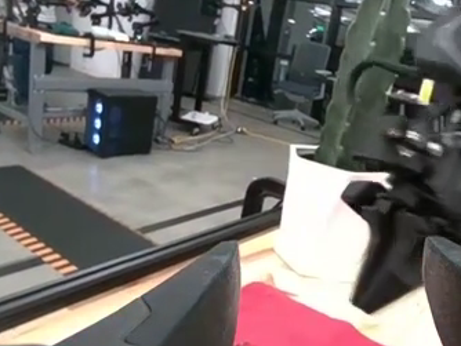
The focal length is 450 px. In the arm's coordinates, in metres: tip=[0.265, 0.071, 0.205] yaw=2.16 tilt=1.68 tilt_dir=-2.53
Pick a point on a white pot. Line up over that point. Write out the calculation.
White pot: at (322, 239)
Going straight down, the gripper lands: below the picture
Error right in the picture ≈ 0.066 m
Error up in the picture ≈ 0.410 m
Picture right, in the arm's axes = (cos(yaw), sin(yaw)) = (cos(2.16), sin(2.16)) = (-0.556, 0.831)
Picture up, in the arm's axes = (-sin(yaw), cos(yaw)) = (-0.831, -0.556)
Move = error right × picture right + error up × picture up = 0.066 × (-0.556, 0.831) + 0.410 × (-0.831, -0.556) = (-0.377, -0.173) m
Goal = tip + move = (0.265, 0.071) + (-0.377, -0.173) = (-0.112, -0.102) m
Length of the move = √((-0.377)² + (-0.173)²) = 0.415 m
Lined up before moving (within 0.02 m)? 0.415 ≥ 0.02, so no
